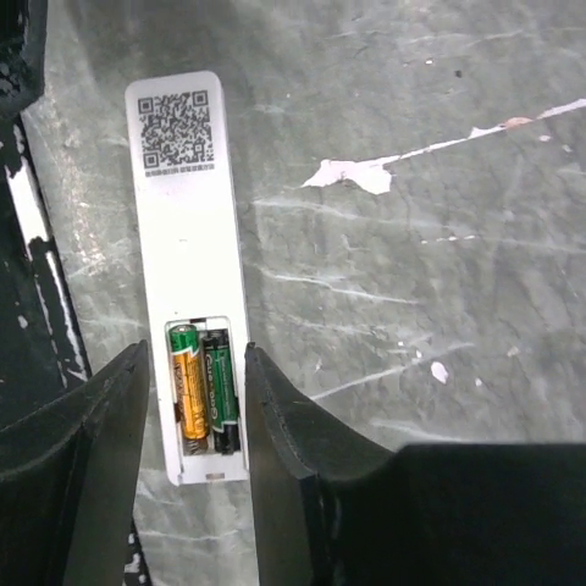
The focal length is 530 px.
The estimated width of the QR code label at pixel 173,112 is 2.5 cm.
